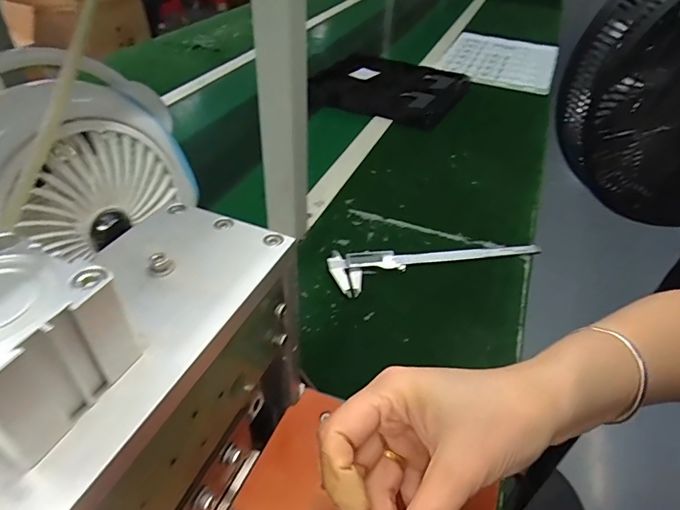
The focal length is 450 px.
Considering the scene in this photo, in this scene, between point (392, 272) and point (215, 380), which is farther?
point (392, 272)

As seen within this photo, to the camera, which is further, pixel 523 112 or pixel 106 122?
pixel 523 112

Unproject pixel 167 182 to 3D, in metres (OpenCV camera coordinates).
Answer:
(-0.169, -0.071, 0.442)

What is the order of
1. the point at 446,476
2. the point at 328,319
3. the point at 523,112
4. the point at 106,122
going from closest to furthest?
the point at 446,476 < the point at 106,122 < the point at 328,319 < the point at 523,112

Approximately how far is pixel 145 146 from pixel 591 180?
518 millimetres

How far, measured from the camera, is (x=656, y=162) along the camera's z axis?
0.550 meters

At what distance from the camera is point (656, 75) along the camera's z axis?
1.825 ft

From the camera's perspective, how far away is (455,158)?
2.632 ft

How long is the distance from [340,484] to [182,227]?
0.477 feet

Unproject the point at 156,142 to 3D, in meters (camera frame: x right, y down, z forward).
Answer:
(-0.172, -0.106, 0.425)

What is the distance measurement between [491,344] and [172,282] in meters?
0.383

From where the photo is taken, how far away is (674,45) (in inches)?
18.99

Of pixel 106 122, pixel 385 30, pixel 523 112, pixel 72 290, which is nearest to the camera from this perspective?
pixel 72 290

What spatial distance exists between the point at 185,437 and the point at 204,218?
10.9cm

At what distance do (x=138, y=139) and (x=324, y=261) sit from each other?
0.260 meters

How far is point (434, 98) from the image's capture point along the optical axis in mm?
958

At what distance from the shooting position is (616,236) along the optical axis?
2.061ft

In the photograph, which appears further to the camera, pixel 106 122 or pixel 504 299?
pixel 504 299

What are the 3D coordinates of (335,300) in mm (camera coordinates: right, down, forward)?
(-6, 53, 531)

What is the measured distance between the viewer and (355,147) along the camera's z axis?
0.814m

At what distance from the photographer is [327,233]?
2.093ft

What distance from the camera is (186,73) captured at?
1054mm

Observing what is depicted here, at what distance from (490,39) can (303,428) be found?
50.21 inches
